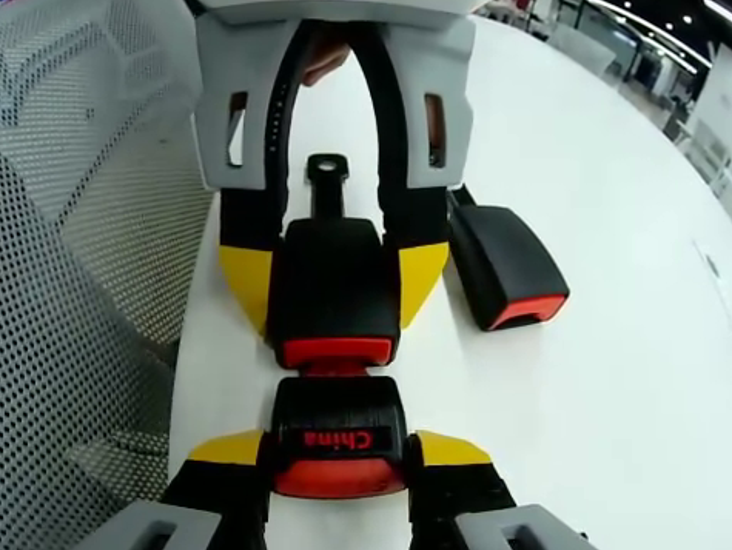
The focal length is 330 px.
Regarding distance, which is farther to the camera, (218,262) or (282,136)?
(218,262)

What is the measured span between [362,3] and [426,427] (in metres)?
0.160

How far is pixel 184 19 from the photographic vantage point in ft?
0.647

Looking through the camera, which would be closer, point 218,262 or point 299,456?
point 299,456

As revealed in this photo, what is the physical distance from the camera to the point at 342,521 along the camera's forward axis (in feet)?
0.345

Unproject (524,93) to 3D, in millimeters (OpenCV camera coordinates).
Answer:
(263, -287, 423)

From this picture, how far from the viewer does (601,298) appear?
0.195 metres

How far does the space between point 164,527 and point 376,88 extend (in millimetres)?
147

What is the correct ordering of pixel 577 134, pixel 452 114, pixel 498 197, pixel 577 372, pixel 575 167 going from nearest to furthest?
1. pixel 452 114
2. pixel 577 372
3. pixel 498 197
4. pixel 575 167
5. pixel 577 134

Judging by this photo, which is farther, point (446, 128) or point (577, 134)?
point (577, 134)

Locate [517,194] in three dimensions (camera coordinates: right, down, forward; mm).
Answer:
(125, -65, 243)

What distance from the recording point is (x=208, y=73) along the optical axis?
0.084 m

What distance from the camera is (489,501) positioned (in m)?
0.063

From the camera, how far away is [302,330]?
4.88 inches

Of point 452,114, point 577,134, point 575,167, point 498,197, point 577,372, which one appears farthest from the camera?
point 577,134

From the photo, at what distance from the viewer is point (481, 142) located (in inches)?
11.22

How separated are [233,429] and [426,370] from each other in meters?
0.092

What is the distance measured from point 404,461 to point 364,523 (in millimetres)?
38

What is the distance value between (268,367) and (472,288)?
0.354ft

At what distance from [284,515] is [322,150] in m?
0.237

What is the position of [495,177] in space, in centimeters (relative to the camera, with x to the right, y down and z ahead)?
(11.0, -8.0, 25.1)

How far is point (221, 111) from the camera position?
0.304 feet

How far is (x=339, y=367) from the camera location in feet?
0.434
